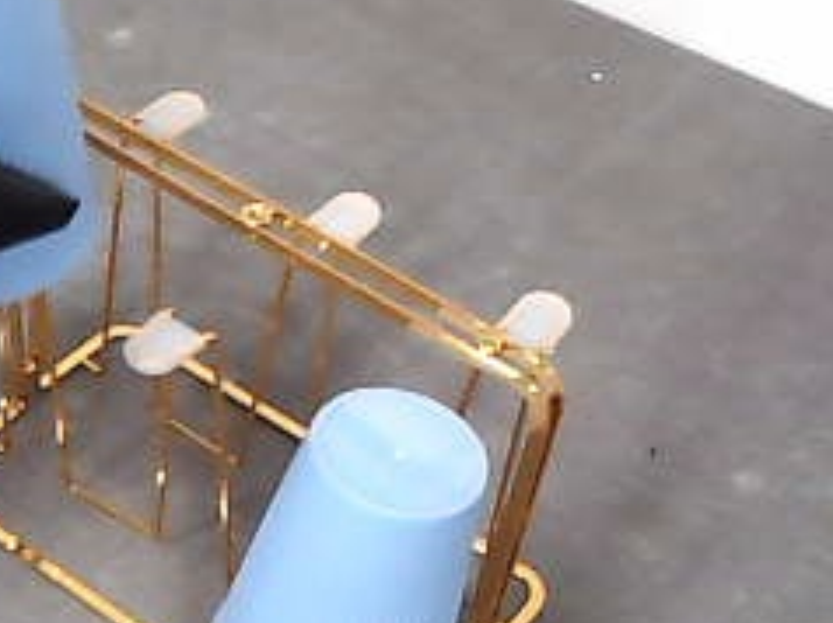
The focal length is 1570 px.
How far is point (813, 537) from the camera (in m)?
0.65
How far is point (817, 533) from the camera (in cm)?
64.8
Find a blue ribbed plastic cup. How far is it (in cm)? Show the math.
Location: (337, 621)
Endpoints: (259, 525), (458, 621)
Size in the image = sqrt((458 - 259)**2 + (621 - 525)**2) = 221 px
Physical size ~ 7.0 cm
Depth = focal length * physical size / size in the image = 1570 * 7.0 / 221 = 49.7 cm
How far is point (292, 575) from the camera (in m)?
0.49
